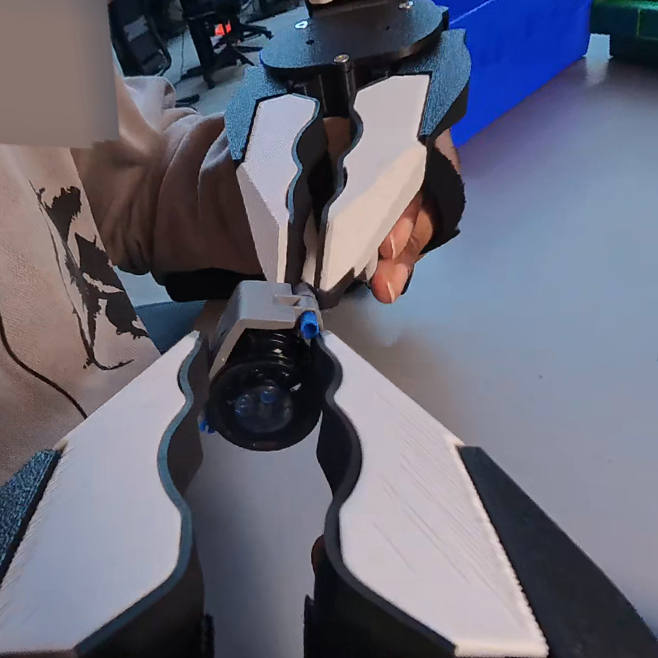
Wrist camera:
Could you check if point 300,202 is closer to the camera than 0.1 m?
No

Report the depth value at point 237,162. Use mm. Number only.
193

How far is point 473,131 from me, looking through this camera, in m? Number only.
0.526

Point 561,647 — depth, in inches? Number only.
2.5

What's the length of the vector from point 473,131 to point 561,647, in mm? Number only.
520

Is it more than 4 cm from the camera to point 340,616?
Yes

